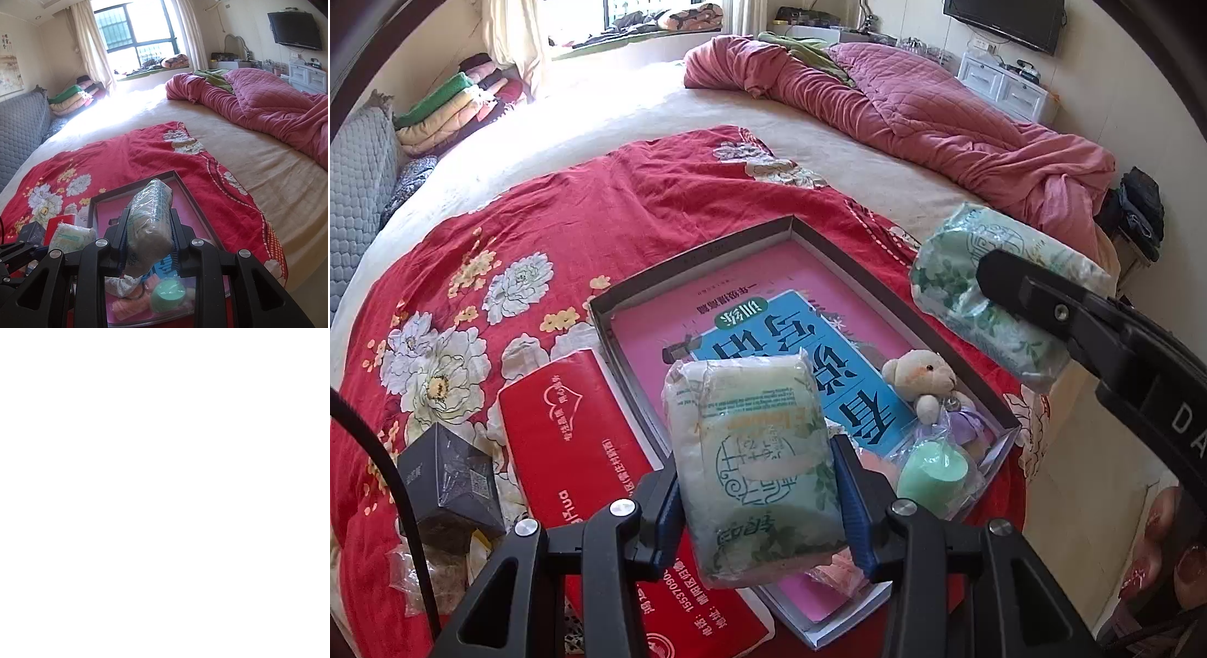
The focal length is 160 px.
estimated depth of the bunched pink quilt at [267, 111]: 19.8 inches.
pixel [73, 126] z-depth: 46.2 inches.
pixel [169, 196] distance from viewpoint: 5.0 inches.
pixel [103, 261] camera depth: 2.6 inches.
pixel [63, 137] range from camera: 39.4 inches.
